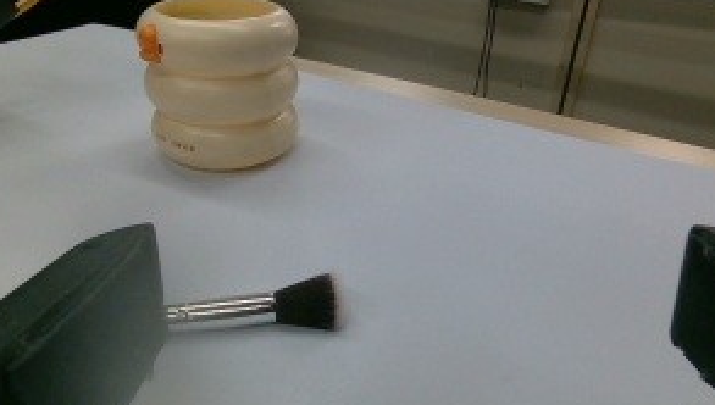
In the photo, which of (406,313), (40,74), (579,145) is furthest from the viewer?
(40,74)

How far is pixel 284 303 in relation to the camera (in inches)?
9.34

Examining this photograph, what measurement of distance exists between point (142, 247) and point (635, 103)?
160.0cm

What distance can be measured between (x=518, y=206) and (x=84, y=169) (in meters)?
0.288

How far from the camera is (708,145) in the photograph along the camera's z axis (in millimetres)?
1393

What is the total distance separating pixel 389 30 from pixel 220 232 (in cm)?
146.5

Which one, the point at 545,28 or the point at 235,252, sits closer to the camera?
the point at 235,252

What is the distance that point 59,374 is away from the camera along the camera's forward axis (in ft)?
0.200

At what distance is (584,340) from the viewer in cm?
23.7

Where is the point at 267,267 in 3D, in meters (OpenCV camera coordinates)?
(-0.046, 0.033, 0.275)

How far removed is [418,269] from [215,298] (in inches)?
4.08

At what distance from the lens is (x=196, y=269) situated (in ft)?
0.893

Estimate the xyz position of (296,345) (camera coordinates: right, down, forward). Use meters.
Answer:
(-0.026, 0.062, 0.230)

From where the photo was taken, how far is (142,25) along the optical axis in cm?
32.3

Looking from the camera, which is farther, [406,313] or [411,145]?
[411,145]

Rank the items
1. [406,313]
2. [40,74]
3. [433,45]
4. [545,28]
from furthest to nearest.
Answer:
[433,45] → [545,28] → [40,74] → [406,313]

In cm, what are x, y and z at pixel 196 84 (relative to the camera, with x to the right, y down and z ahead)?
(-9.8, -7.3, 32.7)

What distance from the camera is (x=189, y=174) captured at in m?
0.358

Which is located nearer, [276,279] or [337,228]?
[276,279]

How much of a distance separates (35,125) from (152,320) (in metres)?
0.408

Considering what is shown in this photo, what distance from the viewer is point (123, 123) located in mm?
426

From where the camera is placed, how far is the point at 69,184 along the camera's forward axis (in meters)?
0.341

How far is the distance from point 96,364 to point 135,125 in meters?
0.392
